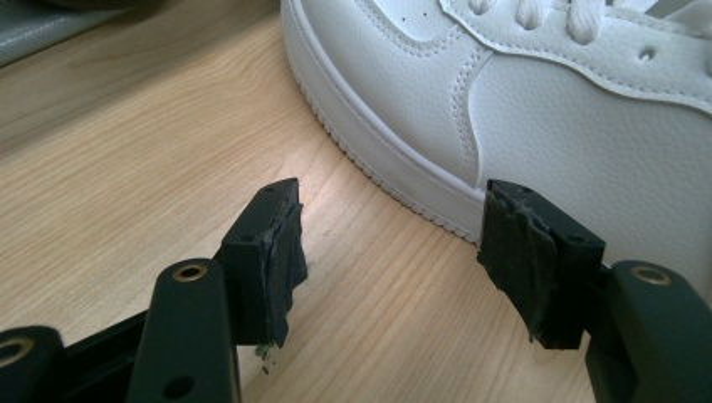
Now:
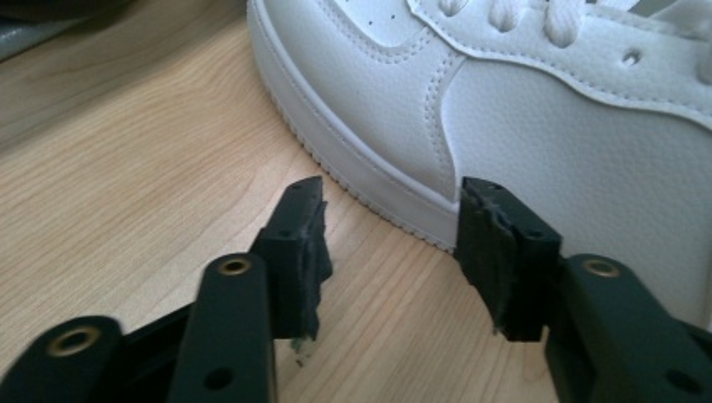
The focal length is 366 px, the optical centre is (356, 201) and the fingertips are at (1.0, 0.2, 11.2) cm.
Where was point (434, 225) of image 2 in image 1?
[453, 211]
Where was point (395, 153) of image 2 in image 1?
[422, 141]
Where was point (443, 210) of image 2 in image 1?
[464, 196]
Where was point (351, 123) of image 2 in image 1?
[381, 112]
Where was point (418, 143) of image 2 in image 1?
[445, 131]
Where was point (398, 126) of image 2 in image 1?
[427, 115]
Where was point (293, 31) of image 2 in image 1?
[328, 25]
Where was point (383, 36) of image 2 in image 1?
[415, 31]
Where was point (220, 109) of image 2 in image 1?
[251, 99]
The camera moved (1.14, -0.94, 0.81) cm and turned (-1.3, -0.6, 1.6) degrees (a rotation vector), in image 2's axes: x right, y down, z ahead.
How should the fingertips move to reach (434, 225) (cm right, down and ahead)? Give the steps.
In image 1: (453, 211)
Lens distortion: small
With the camera's turn undone = (453, 211) rotated by (1.3, 0.6, -1.6) degrees = (457, 200)
Shift in y = 200 - 225 = -25 px
Pixels from centre = 200 - 201 = -1 px
Depth = (focal length * move down - pixels from centre * move ahead) / shift = (366 * (-0.94) - (-1) * 0.81) / (-25) = (-344.04 - (-0.81)) / (-25) = -343.23 / (-25) = 13.7 cm
Right of the camera = (x - centre x) * depth / focal length = (434 - 356) * 13.7 / 366 = 2.9 cm
Down from the camera = (y - centre y) * depth / focal length = (225 - 201) * 13.7 / 366 = 0.9 cm
Offset = (right, down, depth) - fingertips = (2.9, 0.9, 13.7) - (1.0, 0.2, 11.2) = (1.9, 0.7, 2.5) cm
Between the fingers? no
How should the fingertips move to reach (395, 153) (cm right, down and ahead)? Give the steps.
In image 1: (422, 141)
Lens distortion: small
With the camera's turn undone = (422, 141) rotated by (1.3, 0.6, -1.6) degrees = (424, 130)
Shift in x = 424 - 395 = 29 px
Pixels from centre = 424 - 356 = 68 px
Depth = (focal length * move right - pixels from centre * move ahead) / shift = (366 * 1.14 - 68 * 0.81) / 29 = (417.24 - 55.08) / 29 = 362.16 / 29 = 12.5 cm
Right of the camera = (x - centre x) * depth / focal length = (395 - 356) * 12.5 / 366 = 1.3 cm
Down from the camera = (y - centre y) * depth / focal length = (153 - 201) * 12.5 / 366 = -1.6 cm
Offset = (right, down, depth) - fingertips = (1.3, -1.6, 12.5) - (1.0, 0.2, 11.2) = (0.3, -1.8, 1.3) cm
Between the fingers? no
